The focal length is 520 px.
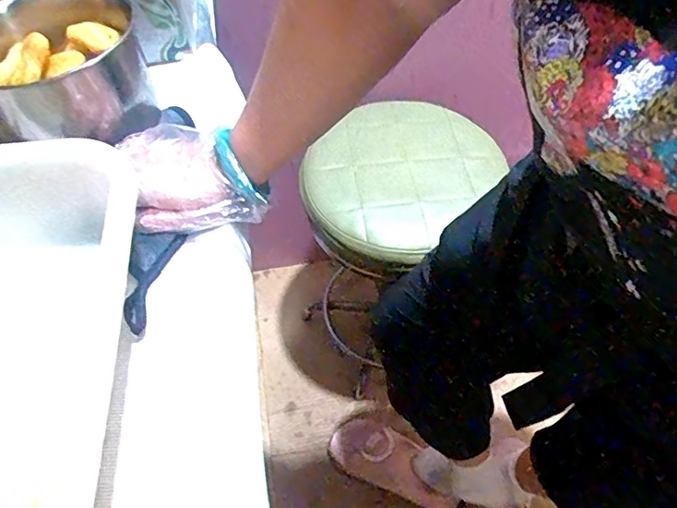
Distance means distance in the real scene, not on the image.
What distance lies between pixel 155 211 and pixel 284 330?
0.865 metres

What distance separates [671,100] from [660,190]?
0.097ft

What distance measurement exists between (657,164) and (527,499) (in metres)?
0.965

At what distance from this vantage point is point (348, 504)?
1052mm

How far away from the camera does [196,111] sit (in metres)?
0.654

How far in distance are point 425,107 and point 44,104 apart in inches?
23.93

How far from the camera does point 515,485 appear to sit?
95.1 centimetres

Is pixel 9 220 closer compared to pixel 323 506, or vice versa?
pixel 9 220

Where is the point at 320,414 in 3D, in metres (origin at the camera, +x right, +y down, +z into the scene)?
(-0.039, 0.345, 1.143)

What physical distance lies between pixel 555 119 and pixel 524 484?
926 mm

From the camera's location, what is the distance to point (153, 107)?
0.509 metres

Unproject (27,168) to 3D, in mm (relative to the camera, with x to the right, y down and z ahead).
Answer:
(-235, -64, 388)

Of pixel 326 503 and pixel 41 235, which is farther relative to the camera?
pixel 326 503

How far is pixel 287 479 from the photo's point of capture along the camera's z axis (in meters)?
1.068

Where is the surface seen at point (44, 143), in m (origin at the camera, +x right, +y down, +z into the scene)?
(-0.217, -0.081, 0.380)

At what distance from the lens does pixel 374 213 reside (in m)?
0.762

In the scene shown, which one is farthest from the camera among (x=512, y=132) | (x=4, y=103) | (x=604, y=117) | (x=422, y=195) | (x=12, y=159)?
(x=512, y=132)

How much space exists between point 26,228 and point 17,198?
2.8 cm

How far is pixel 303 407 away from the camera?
3.794ft

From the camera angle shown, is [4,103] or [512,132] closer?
[4,103]

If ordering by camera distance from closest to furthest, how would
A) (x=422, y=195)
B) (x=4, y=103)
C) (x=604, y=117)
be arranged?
(x=604, y=117) < (x=4, y=103) < (x=422, y=195)

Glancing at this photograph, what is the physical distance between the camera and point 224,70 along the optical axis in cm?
63.5

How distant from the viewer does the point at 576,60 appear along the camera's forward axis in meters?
0.178
